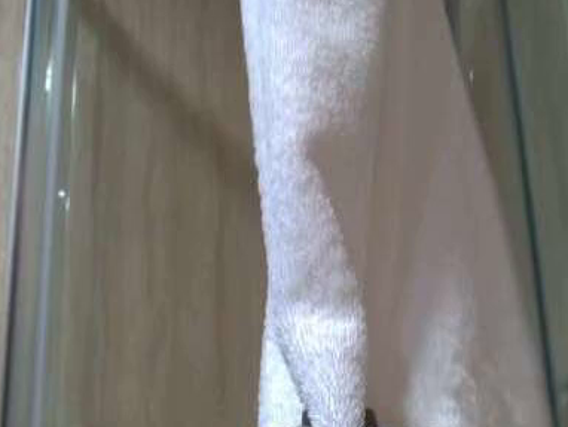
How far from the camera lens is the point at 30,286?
0.596 metres

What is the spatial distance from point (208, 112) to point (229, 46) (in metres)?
0.162

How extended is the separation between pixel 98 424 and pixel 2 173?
424 mm

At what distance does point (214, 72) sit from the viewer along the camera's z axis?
1291mm

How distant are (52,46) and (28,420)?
0.388 m

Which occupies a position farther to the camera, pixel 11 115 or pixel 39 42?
pixel 11 115

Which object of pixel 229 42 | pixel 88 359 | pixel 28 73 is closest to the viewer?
pixel 28 73

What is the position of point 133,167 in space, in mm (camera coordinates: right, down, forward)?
(-344, -77, 1141)

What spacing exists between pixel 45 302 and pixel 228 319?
606 mm

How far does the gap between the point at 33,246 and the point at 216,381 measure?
0.588 meters

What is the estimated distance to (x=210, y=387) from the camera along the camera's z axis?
110.2 centimetres

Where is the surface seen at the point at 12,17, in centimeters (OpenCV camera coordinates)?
(-58.3, -31.5, 110.5)

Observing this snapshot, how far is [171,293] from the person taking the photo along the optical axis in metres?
1.113

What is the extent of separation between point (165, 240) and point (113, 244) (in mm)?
113

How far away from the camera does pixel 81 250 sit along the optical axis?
1043 millimetres

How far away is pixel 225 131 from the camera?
126.7 centimetres

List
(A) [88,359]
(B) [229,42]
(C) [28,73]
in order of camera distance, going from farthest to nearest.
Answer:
(B) [229,42] → (A) [88,359] → (C) [28,73]

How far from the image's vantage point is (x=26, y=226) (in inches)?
24.30

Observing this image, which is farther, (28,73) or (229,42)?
(229,42)

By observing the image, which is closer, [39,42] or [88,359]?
[39,42]

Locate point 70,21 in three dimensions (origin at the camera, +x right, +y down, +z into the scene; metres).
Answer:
(-0.309, -0.207, 0.740)

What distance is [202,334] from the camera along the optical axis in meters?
1.123

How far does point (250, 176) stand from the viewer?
1267mm
